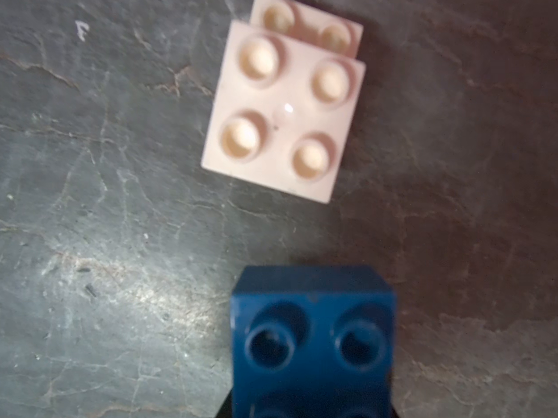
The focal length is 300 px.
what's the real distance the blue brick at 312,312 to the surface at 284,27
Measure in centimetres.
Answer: around 7.1 cm
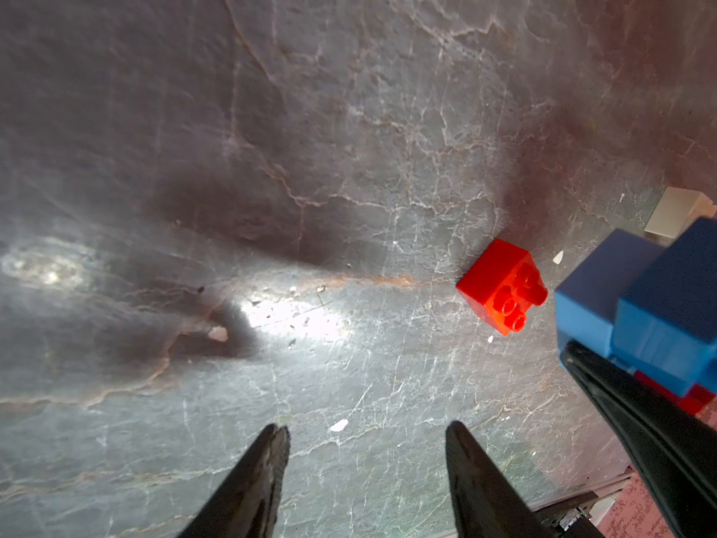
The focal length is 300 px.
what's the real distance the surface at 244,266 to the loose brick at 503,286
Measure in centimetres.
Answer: around 11.0 cm
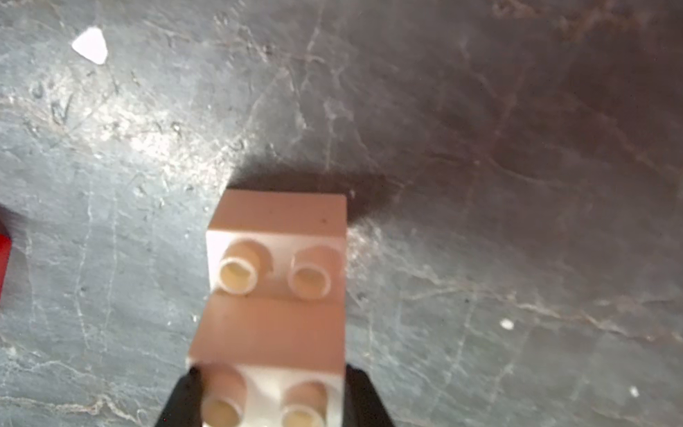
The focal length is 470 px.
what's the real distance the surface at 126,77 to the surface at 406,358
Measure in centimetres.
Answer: around 10.5 cm
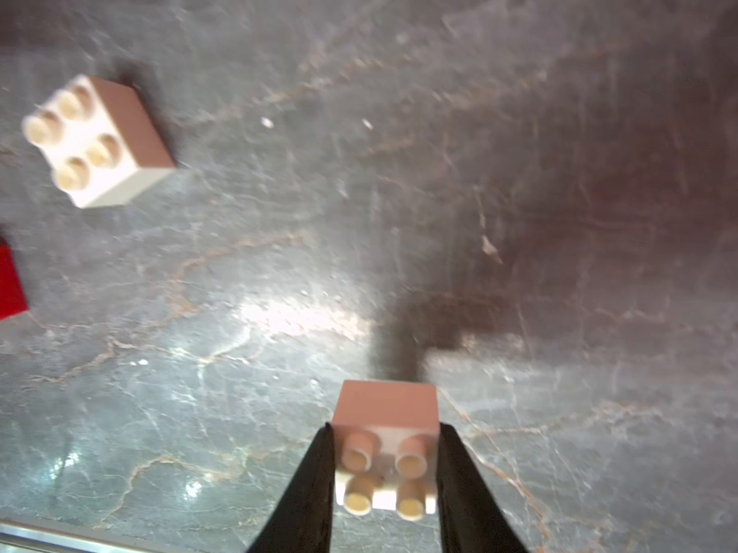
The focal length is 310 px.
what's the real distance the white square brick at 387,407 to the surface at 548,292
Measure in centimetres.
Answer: around 7.5 cm
